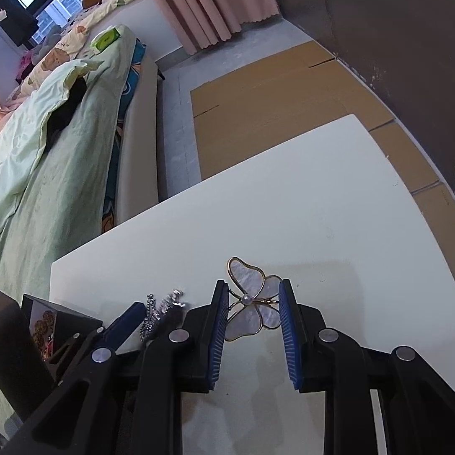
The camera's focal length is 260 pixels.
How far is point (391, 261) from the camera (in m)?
0.160
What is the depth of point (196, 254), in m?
0.222
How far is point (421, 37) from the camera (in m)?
0.379
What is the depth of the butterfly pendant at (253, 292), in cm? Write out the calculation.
Actual size ≈ 3.6 cm
Opposite edges: (252, 334), (254, 266)
Size in the image = √((254 - 252)² + (334 - 266)²) = 68 px
Distance from the camera = focal length · actual size / size in the image = 260 · 3.6 / 68 = 13.8 cm
